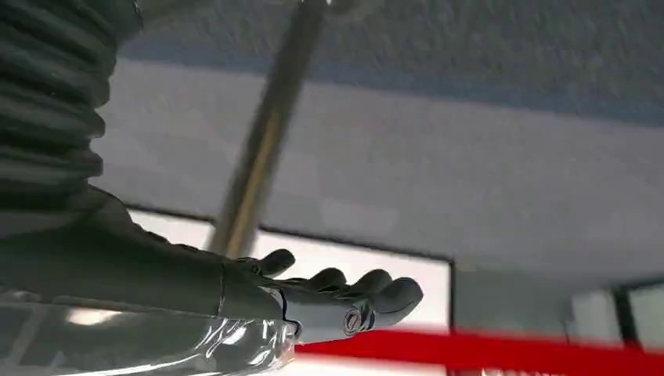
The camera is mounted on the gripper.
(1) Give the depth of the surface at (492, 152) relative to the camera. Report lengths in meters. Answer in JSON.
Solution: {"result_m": 1.47}
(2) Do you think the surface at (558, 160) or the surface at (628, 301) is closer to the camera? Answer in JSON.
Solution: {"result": "surface at (558, 160)"}
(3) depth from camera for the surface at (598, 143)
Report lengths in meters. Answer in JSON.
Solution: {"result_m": 1.33}
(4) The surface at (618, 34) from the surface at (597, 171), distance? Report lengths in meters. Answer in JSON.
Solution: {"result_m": 0.76}
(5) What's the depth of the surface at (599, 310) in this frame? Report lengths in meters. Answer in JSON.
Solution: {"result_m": 2.87}
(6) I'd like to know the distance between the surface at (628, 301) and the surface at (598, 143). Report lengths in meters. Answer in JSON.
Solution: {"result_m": 2.10}
